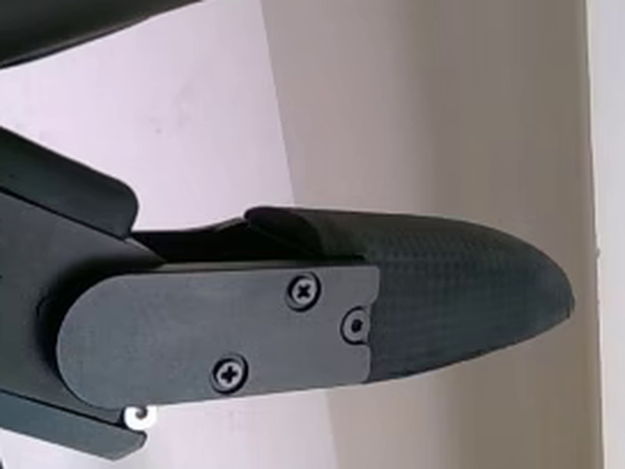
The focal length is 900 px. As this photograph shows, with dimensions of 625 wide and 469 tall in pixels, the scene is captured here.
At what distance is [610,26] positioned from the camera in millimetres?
452

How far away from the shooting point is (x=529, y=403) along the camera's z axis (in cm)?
58.4

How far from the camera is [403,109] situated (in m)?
0.506

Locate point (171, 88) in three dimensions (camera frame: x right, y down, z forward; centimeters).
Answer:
(-6.0, -6.2, 37.7)

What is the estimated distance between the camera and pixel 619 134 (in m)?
0.479

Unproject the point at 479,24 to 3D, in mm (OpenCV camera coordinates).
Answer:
(85, -109, 477)

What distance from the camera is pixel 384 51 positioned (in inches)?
19.38

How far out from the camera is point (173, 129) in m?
0.380

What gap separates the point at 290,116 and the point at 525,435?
0.251m

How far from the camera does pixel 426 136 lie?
512 millimetres

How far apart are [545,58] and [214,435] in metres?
0.252

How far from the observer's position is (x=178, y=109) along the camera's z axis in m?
0.385

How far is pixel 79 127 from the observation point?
0.308 m

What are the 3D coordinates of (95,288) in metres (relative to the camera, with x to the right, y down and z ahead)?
(-0.020, 0.005, 0.081)

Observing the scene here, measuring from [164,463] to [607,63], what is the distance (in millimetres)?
285
